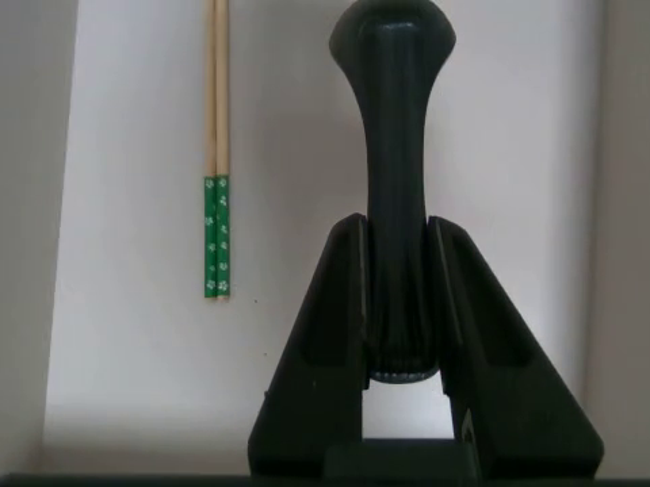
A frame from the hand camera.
(1) At what distance from the camera does the spot at pixel 549,223 appear?
Solution: around 10.6 inches
(2) How far does the camera sit from the spot at pixel 71,164?
Solution: around 10.9 inches
(3) Who is nearer to the camera, the spot at pixel 605,226 or the spot at pixel 186,222?
Solution: the spot at pixel 605,226
(4) Is the camera more than 20 inches away from the spot at pixel 210,202? Yes or no?
Solution: no
(5) Find the depth of the spot at pixel 352,130.
Solution: around 10.8 inches
(6) How far apart, point to point, are the spot at pixel 276,217 and the spot at pixel 605,226?
Solution: around 7.6 inches
(7) What's the range from the camera to the spot at pixel 276,217?
Solution: around 10.9 inches
